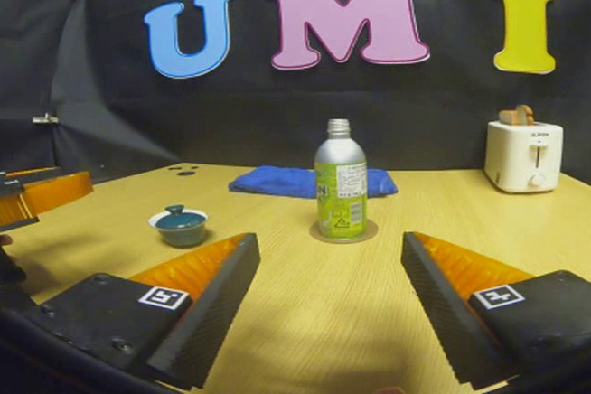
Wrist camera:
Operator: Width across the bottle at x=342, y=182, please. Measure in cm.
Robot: About 6.1 centimeters across.
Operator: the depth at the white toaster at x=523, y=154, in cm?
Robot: 43.3 centimeters, roughly.
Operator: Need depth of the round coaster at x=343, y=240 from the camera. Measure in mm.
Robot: 357 millimeters, roughly.
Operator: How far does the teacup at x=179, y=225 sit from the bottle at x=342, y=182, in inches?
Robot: Approximately 8.2 inches.
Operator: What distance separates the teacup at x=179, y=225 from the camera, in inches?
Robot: Roughly 12.9 inches from the viewpoint.
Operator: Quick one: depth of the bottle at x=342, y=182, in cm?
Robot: It's about 33.9 centimeters away.
